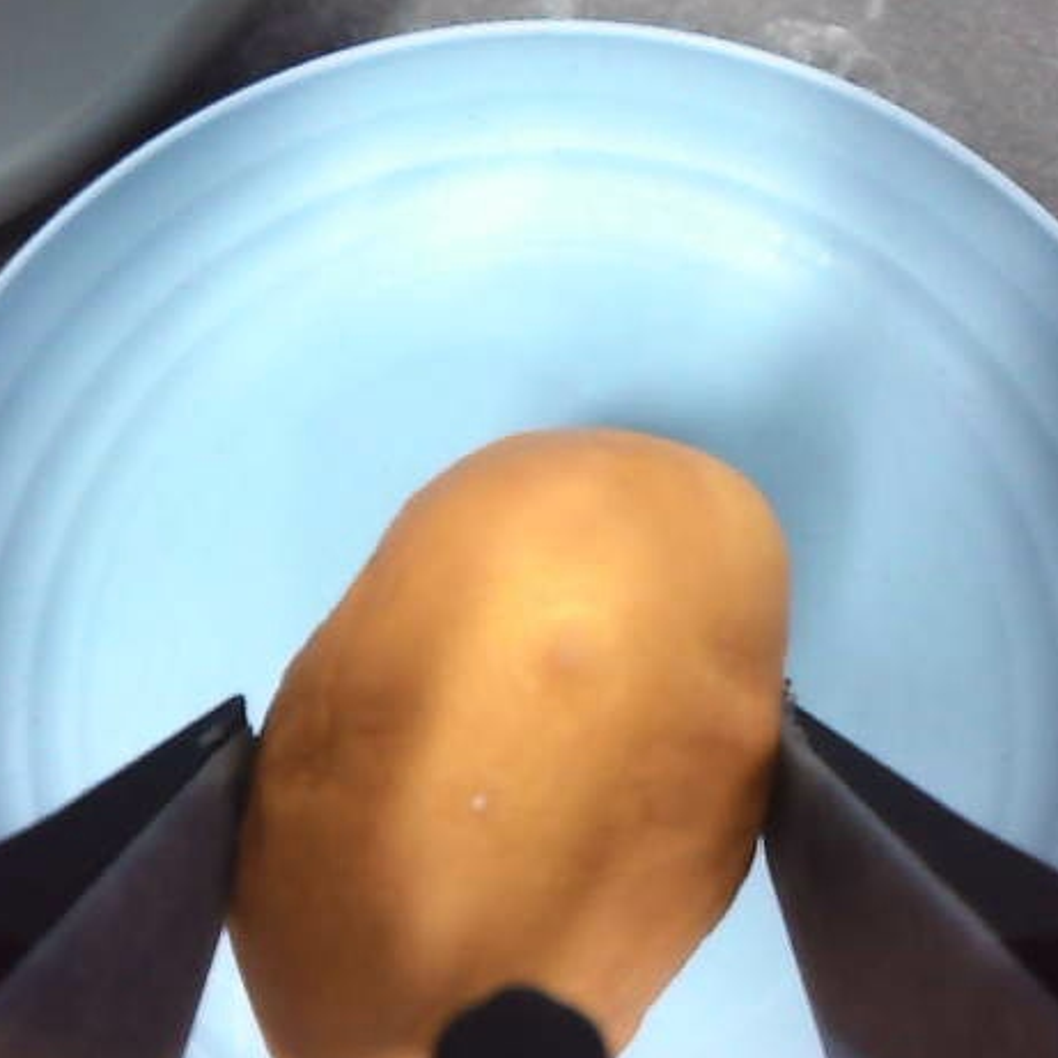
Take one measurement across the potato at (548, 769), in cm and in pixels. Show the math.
Actual size ≈ 5.7 cm
Edges: (267, 721), (767, 807)
Size in pixels = √((767 - 267)² + (807 - 721)²) = 507 px
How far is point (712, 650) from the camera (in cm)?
11.1
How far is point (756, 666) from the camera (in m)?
0.116
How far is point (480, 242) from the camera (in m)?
0.172
